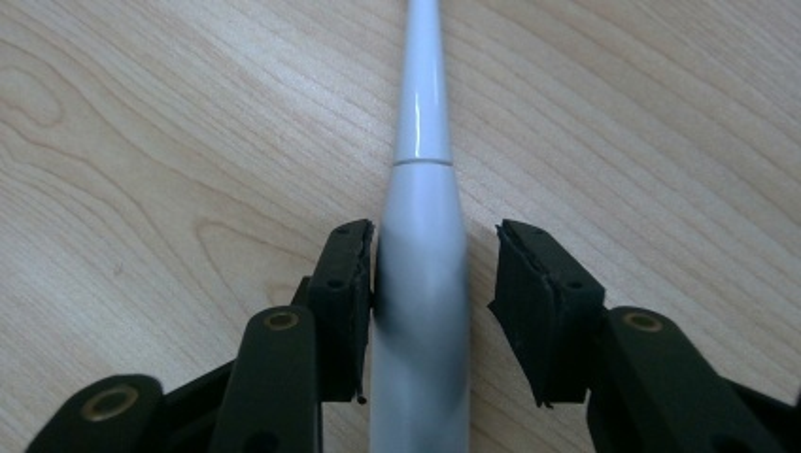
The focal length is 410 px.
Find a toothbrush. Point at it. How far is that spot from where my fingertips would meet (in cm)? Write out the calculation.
Where the fingertips would meet: pixel (432, 250), depth ≈ 11.2 cm
Toothbrush: pixel (422, 336), depth ≈ 8.6 cm
Ahead = object depth - fingertip depth = 8.6 - 11.2 = -2.6 cm
Right of the fingertips ≈ -0.4 cm
Down from the fingertips ≈ 1.7 cm
Total distance = √(ahead² + right² + down²) = √((-2.6)² + (-0.4)² + 1.7²) = 3.1 cm
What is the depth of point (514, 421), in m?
0.115
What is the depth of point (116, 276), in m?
0.119
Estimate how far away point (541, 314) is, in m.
0.074
